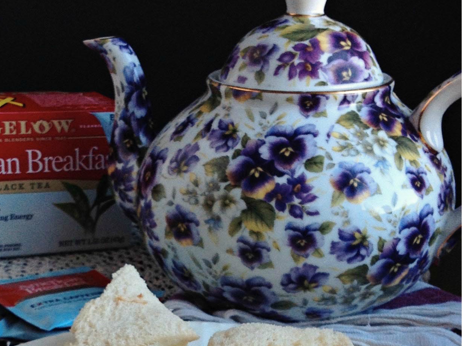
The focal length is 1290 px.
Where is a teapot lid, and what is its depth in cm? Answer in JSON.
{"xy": [302, 47], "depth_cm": 65.0}
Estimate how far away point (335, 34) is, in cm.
65.6
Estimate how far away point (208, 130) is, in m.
0.664
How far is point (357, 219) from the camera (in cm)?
64.7
